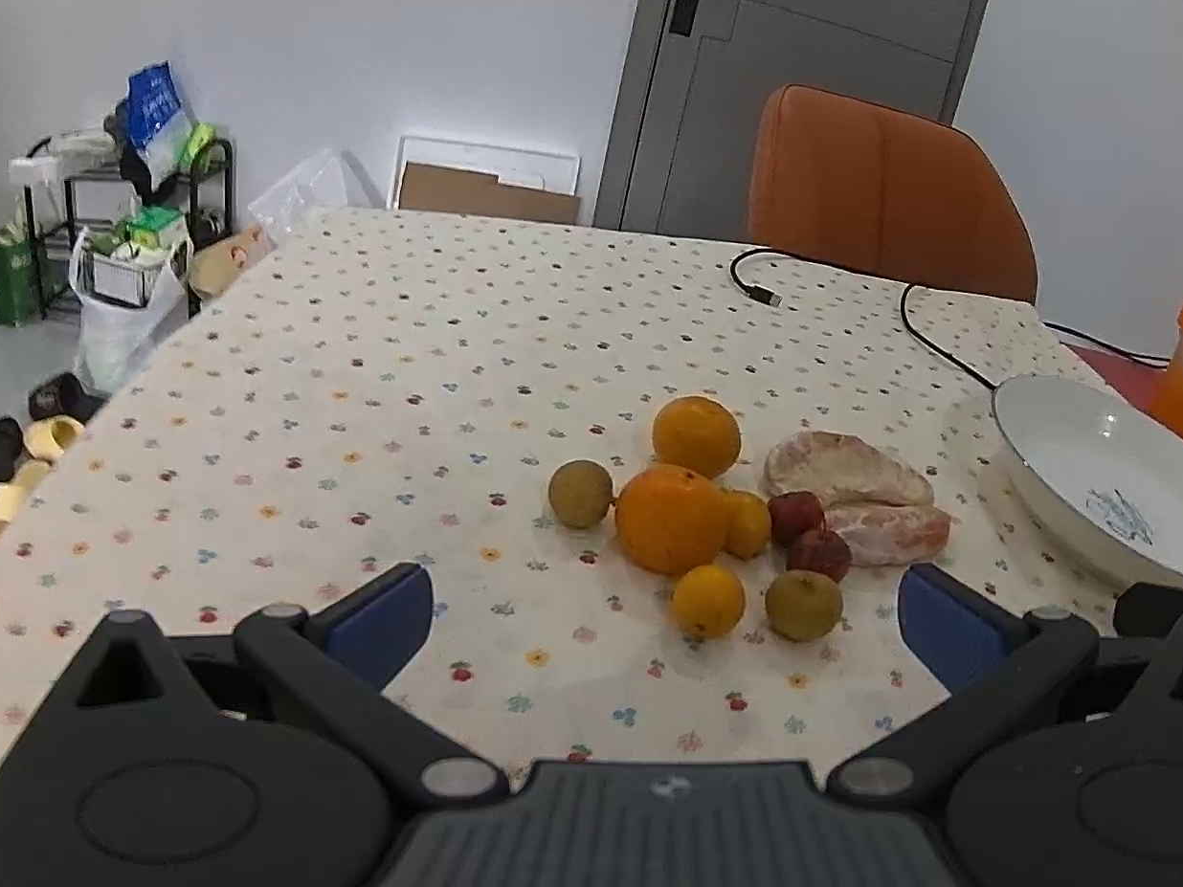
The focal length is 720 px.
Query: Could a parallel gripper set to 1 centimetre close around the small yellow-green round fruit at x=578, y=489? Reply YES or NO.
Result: NO
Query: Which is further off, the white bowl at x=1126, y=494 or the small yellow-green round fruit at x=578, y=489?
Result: the white bowl
